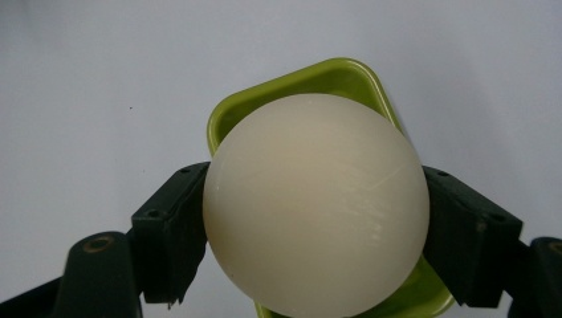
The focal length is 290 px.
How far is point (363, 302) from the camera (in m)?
0.078
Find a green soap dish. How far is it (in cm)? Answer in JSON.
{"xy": [339, 76], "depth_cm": 15.1}
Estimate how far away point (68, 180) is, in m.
0.191
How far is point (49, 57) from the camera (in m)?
0.214
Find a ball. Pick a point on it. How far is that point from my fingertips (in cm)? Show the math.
Where the fingertips would meet: at (303, 175), depth ≈ 11.2 cm
Ball: at (317, 199), depth ≈ 7.5 cm
Forward = object depth - fingertip depth = 7.5 - 11.2 = -3.7 cm
Right of the fingertips ≈ 0.1 cm
Down from the fingertips ≈ 0.4 cm
Distance = √(forward² + right² + down²) = √((-3.7)² + 0.1² + 0.4²) = 3.7 cm
